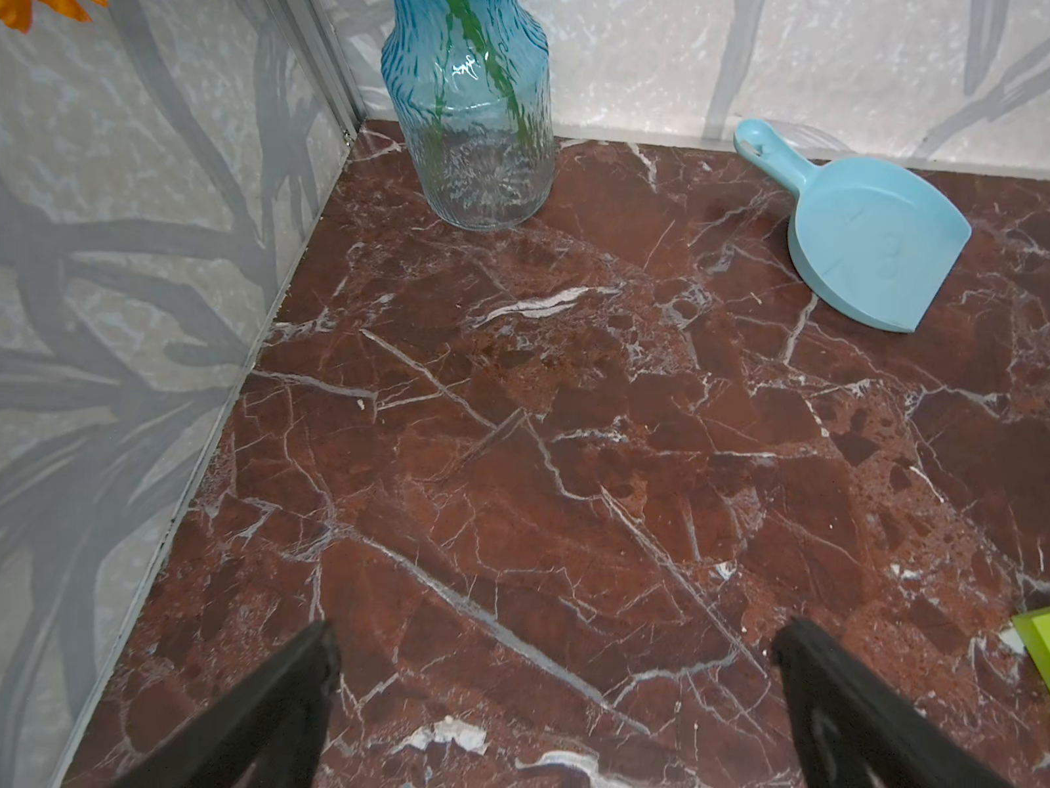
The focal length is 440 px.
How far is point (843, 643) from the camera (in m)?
0.266
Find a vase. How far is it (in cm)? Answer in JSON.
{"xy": [466, 50], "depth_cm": 30.3}
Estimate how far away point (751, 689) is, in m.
0.258
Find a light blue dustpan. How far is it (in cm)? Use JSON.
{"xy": [877, 231], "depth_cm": 38.0}
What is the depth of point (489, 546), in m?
0.293
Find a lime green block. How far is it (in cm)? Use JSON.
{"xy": [1043, 635], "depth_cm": 25.2}
